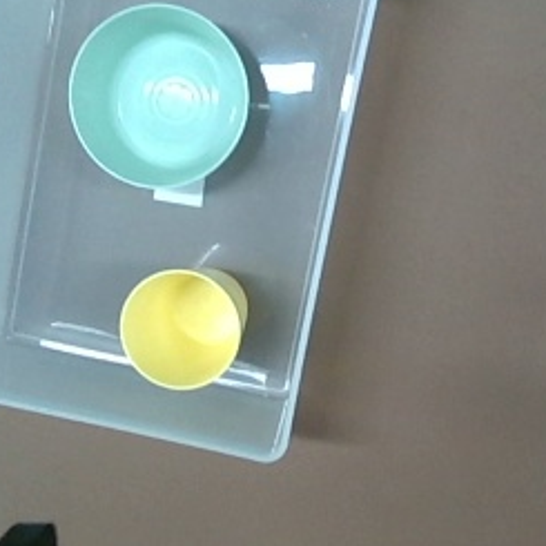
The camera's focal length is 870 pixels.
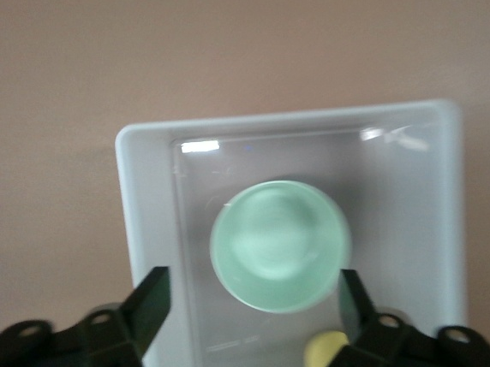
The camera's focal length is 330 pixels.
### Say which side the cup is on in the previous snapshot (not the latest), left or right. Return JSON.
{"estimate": "left"}

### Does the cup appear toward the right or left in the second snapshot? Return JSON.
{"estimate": "right"}

